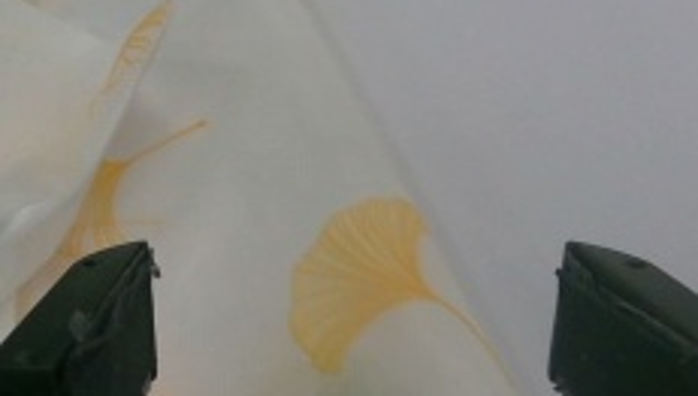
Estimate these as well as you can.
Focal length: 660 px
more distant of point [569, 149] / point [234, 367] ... Point [569, 149]
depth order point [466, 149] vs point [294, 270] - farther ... Point [466, 149]
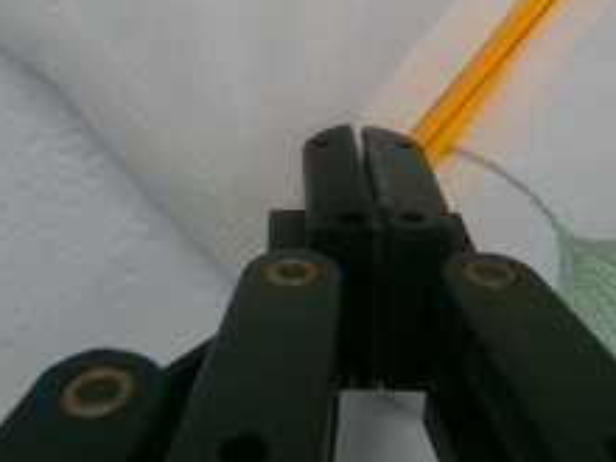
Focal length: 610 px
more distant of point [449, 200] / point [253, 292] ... Point [449, 200]
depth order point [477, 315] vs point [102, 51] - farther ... Point [102, 51]
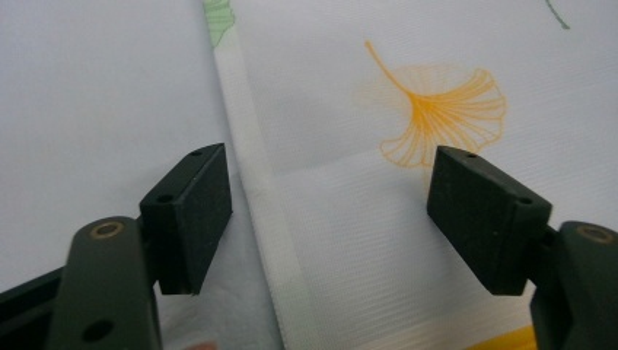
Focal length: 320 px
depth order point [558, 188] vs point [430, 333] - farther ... Point [558, 188]
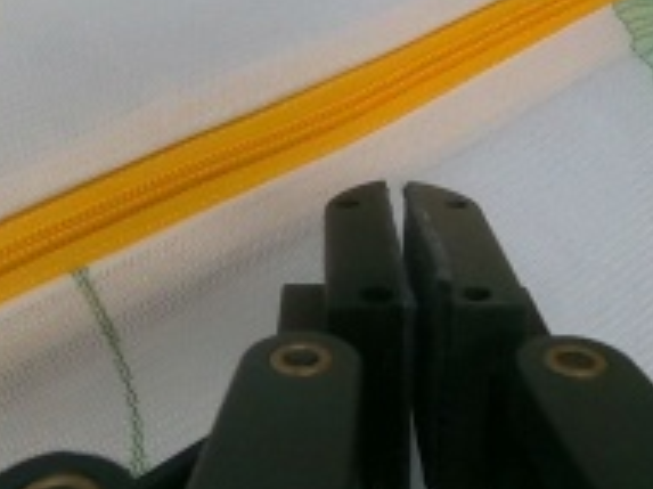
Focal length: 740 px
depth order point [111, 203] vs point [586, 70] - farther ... Point [586, 70]
